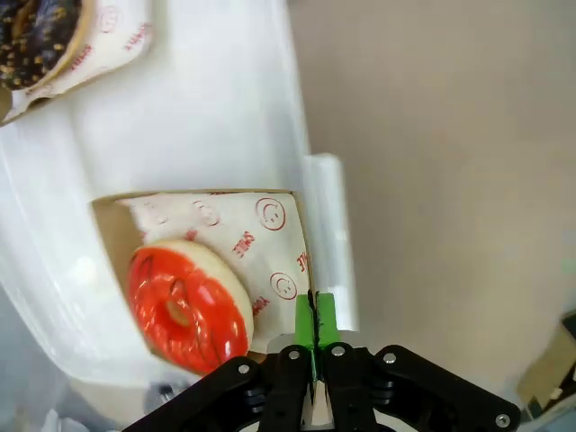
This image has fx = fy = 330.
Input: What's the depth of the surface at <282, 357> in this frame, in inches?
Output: 4.1 in.
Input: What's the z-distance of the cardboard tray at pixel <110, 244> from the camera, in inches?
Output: 7.8 in.
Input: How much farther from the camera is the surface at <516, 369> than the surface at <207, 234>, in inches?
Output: 4.6 in.
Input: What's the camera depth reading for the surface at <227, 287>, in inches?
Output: 6.6 in.
